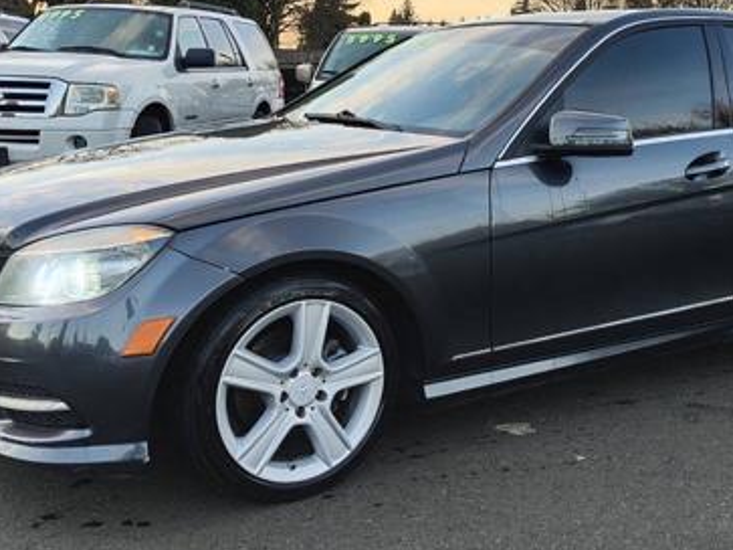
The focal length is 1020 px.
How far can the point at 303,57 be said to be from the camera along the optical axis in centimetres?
4681

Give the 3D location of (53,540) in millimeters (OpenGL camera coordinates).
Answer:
(-947, -808, -3219)

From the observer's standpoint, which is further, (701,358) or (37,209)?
(701,358)

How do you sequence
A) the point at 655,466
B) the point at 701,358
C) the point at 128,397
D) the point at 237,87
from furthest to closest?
1. the point at 237,87
2. the point at 701,358
3. the point at 655,466
4. the point at 128,397

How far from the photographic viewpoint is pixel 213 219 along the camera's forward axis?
10.6 feet

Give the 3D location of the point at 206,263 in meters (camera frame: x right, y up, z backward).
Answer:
(-0.48, 0.03, -3.16)

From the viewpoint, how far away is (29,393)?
316cm

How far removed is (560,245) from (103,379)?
172 centimetres

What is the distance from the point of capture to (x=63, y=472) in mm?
3486

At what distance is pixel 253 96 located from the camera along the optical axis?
11345 millimetres

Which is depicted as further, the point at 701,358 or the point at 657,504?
the point at 701,358

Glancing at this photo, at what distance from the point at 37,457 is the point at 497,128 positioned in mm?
1931

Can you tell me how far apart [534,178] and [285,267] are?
1.04m

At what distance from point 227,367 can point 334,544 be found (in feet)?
2.11

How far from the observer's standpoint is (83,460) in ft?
10.3

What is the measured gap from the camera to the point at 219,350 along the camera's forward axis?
127 inches

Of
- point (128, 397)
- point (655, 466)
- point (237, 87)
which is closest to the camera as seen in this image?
point (128, 397)

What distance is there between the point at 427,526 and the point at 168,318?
1.05 m

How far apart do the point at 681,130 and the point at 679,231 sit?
44 centimetres

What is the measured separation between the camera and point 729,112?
438 cm

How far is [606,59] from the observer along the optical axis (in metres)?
4.09

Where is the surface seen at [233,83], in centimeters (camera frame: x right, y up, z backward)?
(-139, 202, -1088)

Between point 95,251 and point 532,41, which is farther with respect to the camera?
point 532,41
